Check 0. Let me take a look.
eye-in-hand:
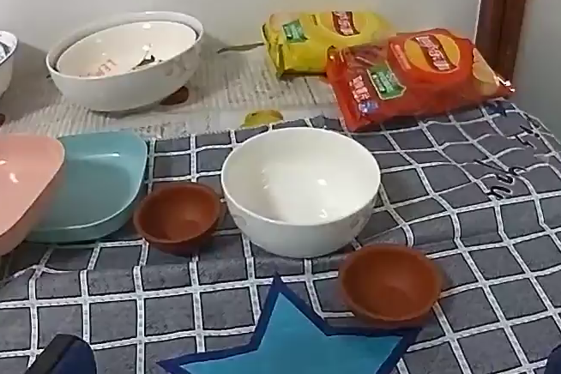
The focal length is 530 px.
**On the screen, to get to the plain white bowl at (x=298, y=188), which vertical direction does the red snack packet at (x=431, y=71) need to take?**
down

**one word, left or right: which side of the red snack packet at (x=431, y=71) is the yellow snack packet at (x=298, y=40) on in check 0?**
left

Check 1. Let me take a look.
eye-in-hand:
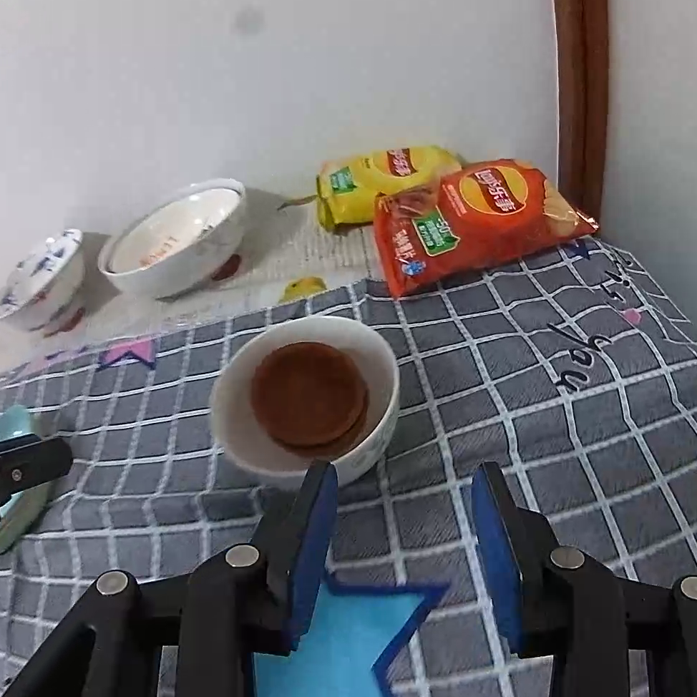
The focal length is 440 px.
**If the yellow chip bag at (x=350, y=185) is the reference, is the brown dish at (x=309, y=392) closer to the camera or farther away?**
closer

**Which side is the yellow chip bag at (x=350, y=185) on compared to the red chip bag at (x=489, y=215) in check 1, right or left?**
left

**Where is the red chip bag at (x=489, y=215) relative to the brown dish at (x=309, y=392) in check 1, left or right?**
right

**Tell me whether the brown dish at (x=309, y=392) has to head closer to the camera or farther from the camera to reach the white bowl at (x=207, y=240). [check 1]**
farther

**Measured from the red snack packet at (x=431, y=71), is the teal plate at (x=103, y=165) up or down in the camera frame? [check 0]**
down

